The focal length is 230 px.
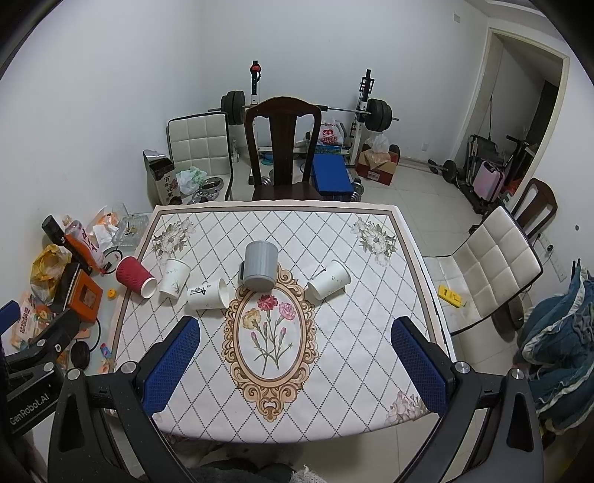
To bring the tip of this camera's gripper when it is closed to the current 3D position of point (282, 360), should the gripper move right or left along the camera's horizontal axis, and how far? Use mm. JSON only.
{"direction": "left", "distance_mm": 27}

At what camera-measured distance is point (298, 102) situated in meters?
1.054

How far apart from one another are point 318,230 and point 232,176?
0.962 metres

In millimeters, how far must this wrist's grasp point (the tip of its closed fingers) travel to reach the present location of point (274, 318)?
424

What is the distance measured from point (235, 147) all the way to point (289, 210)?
74.16 inches

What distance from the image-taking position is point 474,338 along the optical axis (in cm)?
112.4

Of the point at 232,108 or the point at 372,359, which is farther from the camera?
the point at 232,108

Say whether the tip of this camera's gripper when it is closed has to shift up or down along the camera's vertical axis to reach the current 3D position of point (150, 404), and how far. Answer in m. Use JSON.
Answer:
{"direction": "down", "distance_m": 0.022}

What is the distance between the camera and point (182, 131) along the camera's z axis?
1.188 meters

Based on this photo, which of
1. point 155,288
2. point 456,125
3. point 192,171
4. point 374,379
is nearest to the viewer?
point 374,379

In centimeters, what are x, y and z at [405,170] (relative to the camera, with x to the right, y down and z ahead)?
(136.9, -101.1, 245.4)

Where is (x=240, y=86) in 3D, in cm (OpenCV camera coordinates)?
(-51.6, -159.0, 173.4)

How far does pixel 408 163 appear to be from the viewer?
2525 mm

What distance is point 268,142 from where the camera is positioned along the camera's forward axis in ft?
7.487

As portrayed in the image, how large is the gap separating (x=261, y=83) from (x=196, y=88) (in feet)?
2.037

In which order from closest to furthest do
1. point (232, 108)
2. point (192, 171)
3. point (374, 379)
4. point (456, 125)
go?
point (374, 379)
point (192, 171)
point (232, 108)
point (456, 125)

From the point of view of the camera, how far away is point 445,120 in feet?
6.590

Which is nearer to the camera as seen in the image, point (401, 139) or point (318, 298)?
point (318, 298)

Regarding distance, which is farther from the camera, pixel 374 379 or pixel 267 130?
pixel 267 130

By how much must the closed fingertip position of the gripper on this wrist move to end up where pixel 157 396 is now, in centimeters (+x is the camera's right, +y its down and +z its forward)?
(-5.7, 2.2, -6.2)

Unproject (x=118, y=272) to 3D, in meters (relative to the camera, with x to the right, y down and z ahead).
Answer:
(-0.482, 0.054, 0.489)

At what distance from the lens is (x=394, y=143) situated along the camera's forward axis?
7.706 ft

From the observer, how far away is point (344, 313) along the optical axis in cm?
54.7

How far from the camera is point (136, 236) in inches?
25.98

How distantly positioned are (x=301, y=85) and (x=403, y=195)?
1504 millimetres

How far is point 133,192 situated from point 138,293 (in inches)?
28.12

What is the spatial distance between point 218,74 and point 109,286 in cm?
207.5
